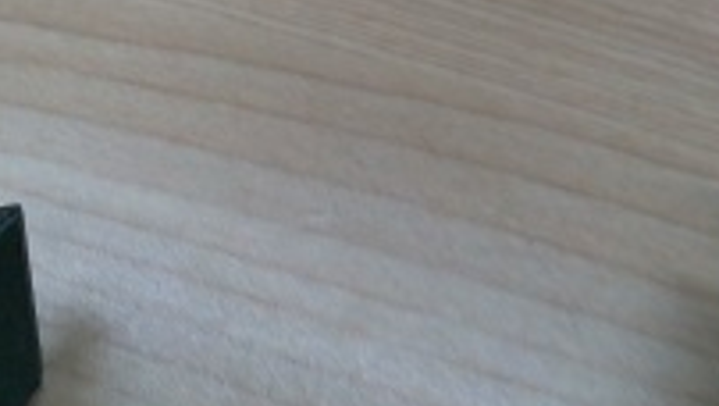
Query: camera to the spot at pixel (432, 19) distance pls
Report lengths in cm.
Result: 12.5 centimeters
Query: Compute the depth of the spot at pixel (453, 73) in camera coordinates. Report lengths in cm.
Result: 12.0 centimeters
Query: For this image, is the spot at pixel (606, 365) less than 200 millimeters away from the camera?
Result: yes
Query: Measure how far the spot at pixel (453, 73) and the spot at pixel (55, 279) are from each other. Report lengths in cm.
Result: 6.6 centimeters
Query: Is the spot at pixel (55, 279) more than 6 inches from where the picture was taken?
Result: no
